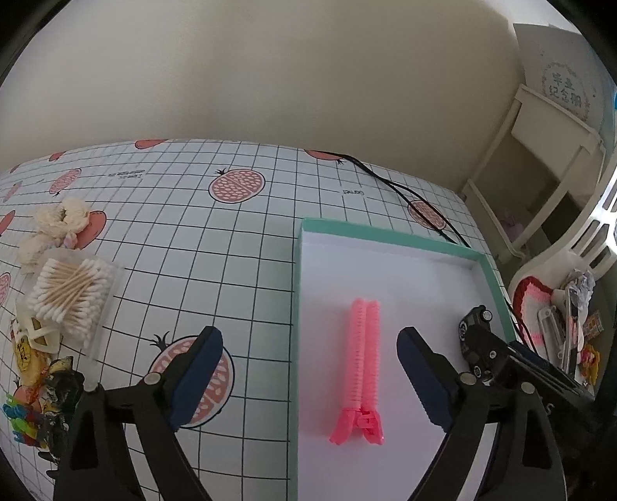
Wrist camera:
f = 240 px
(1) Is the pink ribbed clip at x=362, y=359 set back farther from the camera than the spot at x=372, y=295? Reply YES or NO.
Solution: NO
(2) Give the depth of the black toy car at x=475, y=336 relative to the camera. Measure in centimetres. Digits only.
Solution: 16.6
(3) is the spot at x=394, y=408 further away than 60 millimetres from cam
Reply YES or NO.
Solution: YES
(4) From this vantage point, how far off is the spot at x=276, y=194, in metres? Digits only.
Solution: 0.267
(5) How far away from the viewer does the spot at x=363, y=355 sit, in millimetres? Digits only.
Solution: 143
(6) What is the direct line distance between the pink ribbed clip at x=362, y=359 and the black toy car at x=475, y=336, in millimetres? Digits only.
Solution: 118
